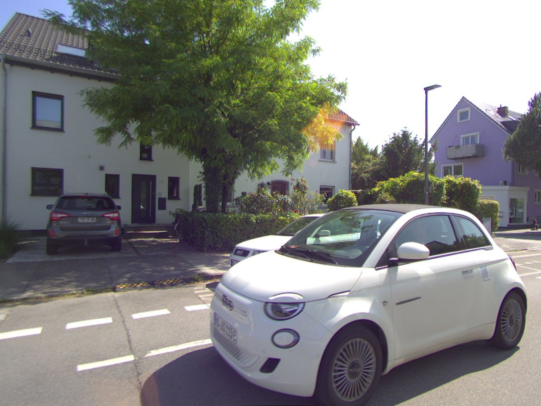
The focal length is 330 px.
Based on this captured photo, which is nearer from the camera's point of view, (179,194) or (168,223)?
(168,223)

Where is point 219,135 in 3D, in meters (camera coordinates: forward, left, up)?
(9.21, 1.39, 1.80)

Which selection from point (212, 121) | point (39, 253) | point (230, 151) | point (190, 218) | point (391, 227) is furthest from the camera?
point (230, 151)

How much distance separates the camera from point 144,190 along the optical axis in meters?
15.3

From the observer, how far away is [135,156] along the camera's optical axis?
14.9m

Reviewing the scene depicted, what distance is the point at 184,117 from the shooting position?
9115 mm

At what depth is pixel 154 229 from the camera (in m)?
13.7

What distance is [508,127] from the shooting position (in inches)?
1238

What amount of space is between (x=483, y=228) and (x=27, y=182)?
15.1m

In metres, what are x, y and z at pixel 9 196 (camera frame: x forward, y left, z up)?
(12.81, 9.79, 0.24)

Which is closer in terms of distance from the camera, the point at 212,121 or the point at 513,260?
the point at 513,260

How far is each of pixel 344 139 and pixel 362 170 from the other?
2.23m

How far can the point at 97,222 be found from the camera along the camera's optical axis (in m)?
9.19

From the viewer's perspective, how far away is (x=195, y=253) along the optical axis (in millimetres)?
8808

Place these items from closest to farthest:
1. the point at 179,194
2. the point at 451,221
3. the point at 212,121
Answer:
1. the point at 451,221
2. the point at 212,121
3. the point at 179,194

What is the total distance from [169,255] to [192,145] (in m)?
4.11

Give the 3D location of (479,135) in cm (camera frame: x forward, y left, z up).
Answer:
(3328, -2124, 660)

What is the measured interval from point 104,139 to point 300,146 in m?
8.55

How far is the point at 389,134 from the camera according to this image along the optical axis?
20.9 m

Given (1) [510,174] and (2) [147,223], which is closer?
(2) [147,223]

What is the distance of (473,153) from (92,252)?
3637cm

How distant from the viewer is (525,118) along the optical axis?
2639 centimetres

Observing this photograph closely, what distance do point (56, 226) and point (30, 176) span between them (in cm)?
608
